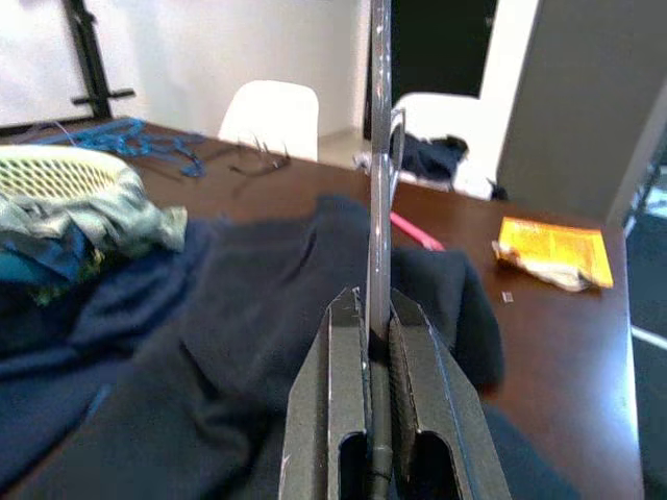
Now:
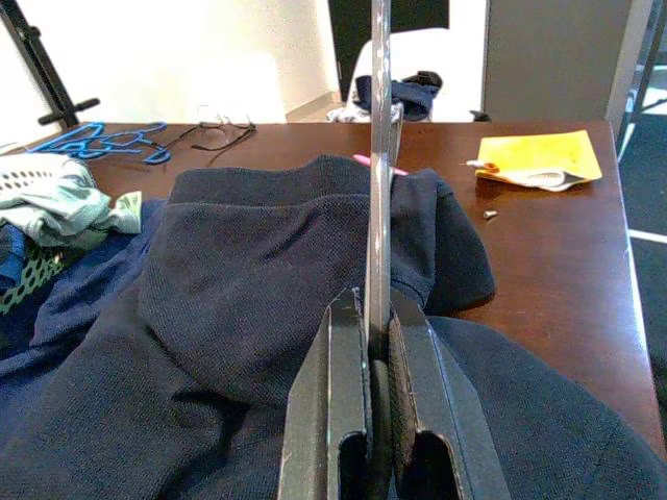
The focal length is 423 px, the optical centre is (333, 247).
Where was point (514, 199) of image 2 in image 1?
[530, 289]
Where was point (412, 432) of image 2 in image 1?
on the gripper
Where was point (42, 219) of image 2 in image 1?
[104, 226]
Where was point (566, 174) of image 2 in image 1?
[580, 275]
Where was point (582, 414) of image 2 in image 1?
out of view
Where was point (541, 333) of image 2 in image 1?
[544, 428]
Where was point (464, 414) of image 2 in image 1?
on the gripper
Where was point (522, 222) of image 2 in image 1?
[535, 313]
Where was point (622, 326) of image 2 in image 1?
[619, 436]
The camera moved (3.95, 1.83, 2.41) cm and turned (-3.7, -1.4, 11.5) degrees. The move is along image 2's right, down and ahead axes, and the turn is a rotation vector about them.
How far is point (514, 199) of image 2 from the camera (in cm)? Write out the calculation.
Match in image 1: (530, 289)
Lens distortion: small
Without the rotation = (530, 289) rotated by (3.7, 1.4, -11.5) degrees = (544, 221)
Shift in x = 544 - 514 = 30 px
Pixels from centre = 544 - 333 = 211 px
Depth = (focal length * move right - pixels from centre * move ahead) / shift = (423 * 3.95 - 211 * 2.41) / 30 = (1670.85 - 508.51) / 30 = 1162.34 / 30 = 38.7 cm
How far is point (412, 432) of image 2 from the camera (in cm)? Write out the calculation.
Match in image 1: it moves with the camera, so can't triangulate
Estimated depth: about 6.7 cm
